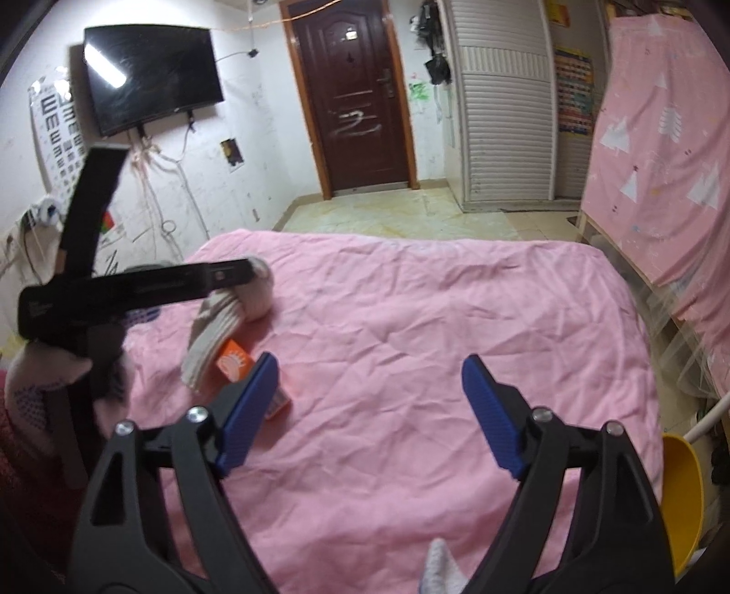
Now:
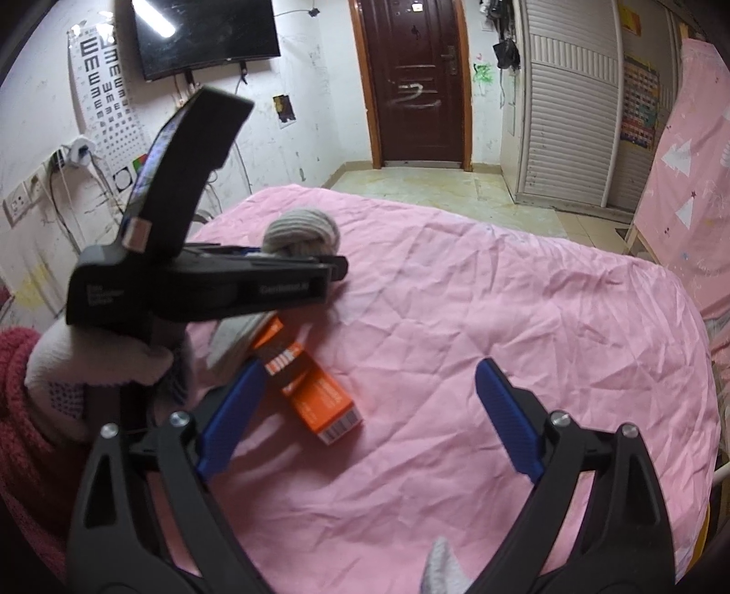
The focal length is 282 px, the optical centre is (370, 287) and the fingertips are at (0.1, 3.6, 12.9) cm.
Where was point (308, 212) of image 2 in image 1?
[246, 255]
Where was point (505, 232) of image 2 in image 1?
[409, 243]
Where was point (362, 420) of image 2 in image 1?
[290, 400]
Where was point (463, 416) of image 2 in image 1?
[363, 388]
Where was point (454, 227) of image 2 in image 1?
[364, 248]
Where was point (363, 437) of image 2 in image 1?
[293, 413]
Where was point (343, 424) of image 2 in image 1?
[276, 403]
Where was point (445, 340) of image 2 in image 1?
[351, 336]
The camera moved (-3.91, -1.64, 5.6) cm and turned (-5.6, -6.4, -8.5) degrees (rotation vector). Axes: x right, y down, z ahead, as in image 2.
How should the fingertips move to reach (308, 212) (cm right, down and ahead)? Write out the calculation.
Same point in image 1: (246, 255)
Lens distortion: too large to triangulate
Depth by eye ≈ 18.9 cm
Right of the camera ≈ -4.3 cm
Down from the camera ≈ -5.3 cm
From the fingertips = (right, down, depth) - fingertips = (-4.3, -5.3, 18.9) - (0.1, 3.6, 12.9) = (-4.4, -8.9, 6.0) cm
Between the fingers? no
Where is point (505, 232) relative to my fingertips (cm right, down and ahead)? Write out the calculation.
Same point in image 1: (409, 243)
Lens distortion: too large to triangulate
Depth by eye ≈ 22.9 cm
Right of the camera ≈ 12.2 cm
Down from the camera ≈ -5.0 cm
From the fingertips = (right, down, depth) - fingertips = (12.2, -5.0, 22.9) - (0.1, 3.6, 12.9) = (12.1, -8.6, 10.0) cm
Between the fingers? no
